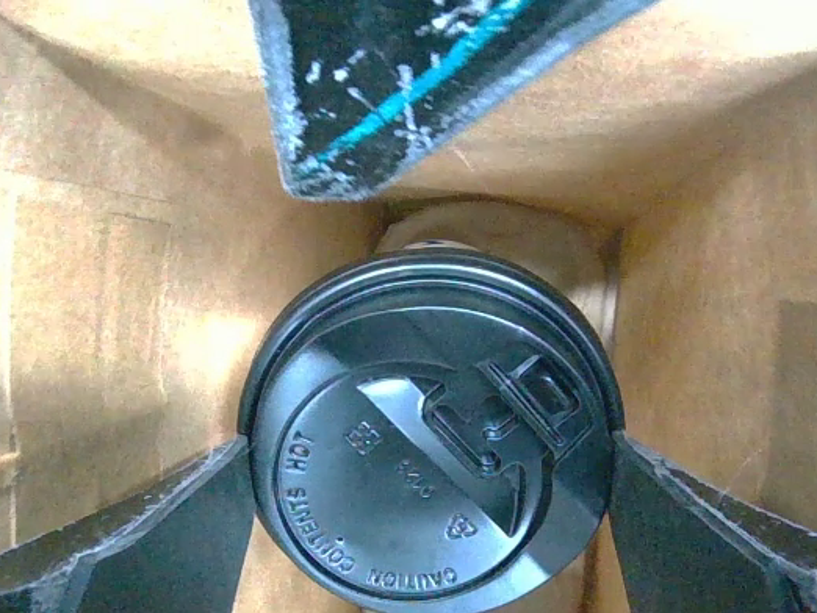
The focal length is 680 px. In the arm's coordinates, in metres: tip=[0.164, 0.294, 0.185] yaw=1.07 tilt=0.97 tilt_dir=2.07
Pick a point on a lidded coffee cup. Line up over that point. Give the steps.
Lidded coffee cup: at (403, 516)
Spot straight below the gripper: (429, 453)
Error right in the image ≈ -0.007 m
Error up in the image ≈ -0.014 m
Image right, in the arm's axes = (cos(yaw), sin(yaw)) = (cos(1.07), sin(1.07)) = (0.480, 0.877)
Image up, in the arm's axes = (-sin(yaw), cos(yaw)) = (-0.877, 0.480)
Move = error right × image right + error up × image up = -0.007 × (0.480, 0.877) + (-0.014) × (-0.877, 0.480) = (0.009, -0.013) m
Target = tip + move = (0.164, 0.294) + (0.009, -0.013) = (0.173, 0.281) m
Length of the move = √(0.009² + (-0.013)²) = 0.016 m
Lined up before the move (within 0.02 m)? 0.016 < 0.02, so yes
